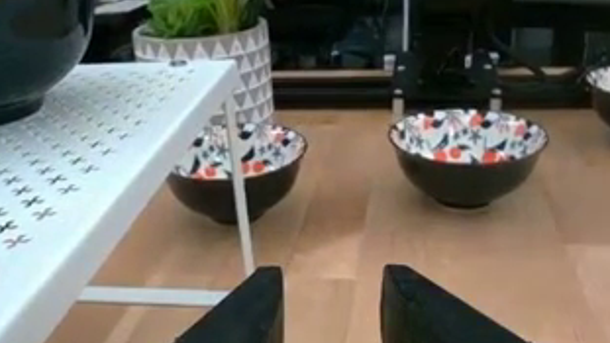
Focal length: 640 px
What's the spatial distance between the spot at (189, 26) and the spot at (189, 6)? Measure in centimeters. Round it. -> 2 cm
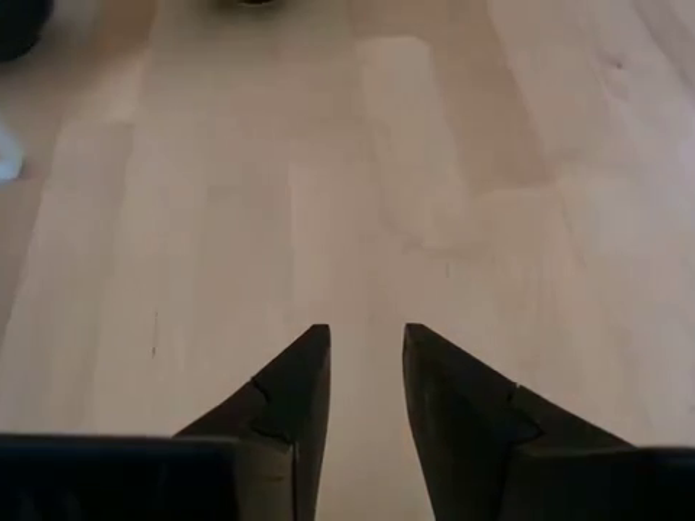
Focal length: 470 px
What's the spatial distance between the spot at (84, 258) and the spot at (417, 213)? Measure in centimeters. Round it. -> 17 cm
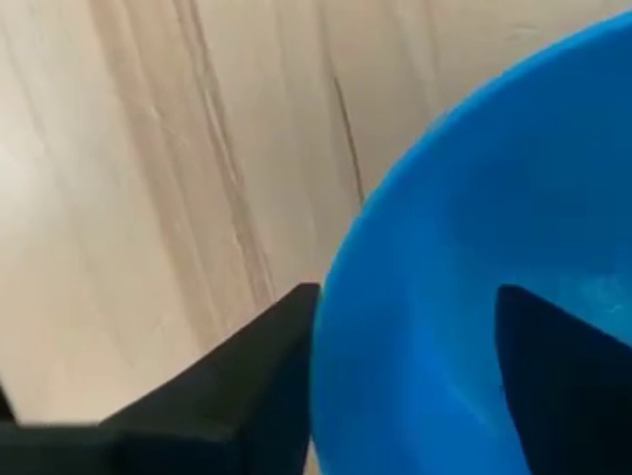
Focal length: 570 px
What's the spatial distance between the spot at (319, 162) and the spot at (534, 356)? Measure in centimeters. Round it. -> 6 cm
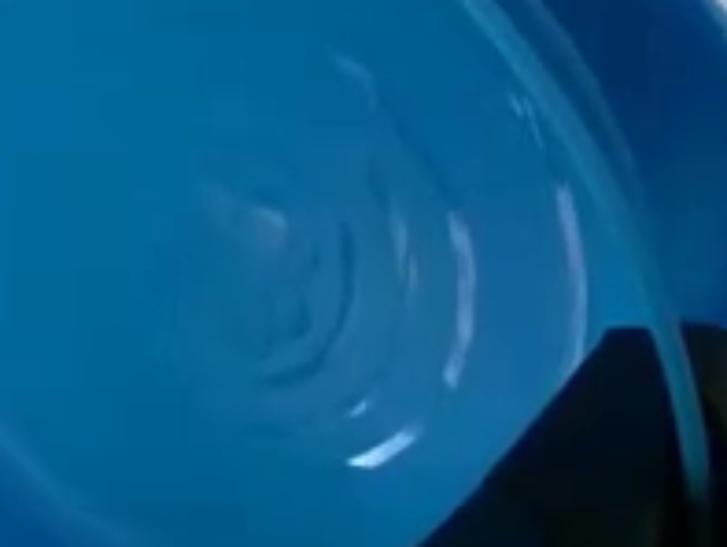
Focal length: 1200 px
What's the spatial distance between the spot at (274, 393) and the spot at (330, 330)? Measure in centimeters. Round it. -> 1 cm
